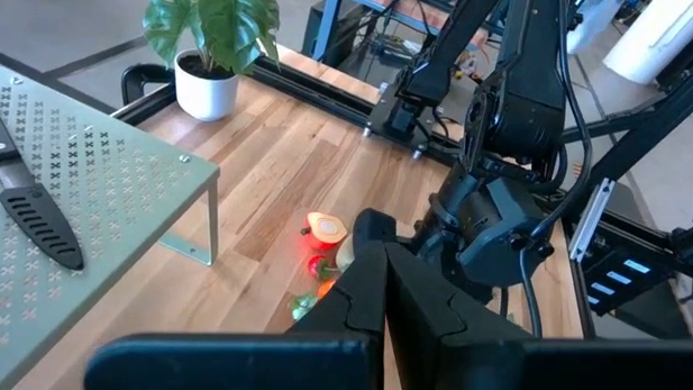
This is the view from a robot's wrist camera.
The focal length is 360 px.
Question: camera to the spot at <115, 24> longer than camera to the spot at <190, 38>? (yes/no)
Answer: yes

Question: What is the distance between the camera and the spot at <290, 85>?
Answer: The camera is separated from the spot at <290, 85> by 748 mm.

Question: So how far is the spot at <501, 328> from the spot at <654, 81>?
Answer: The Euclidean distance from the spot at <501, 328> to the spot at <654, 81> measures 6426 mm.

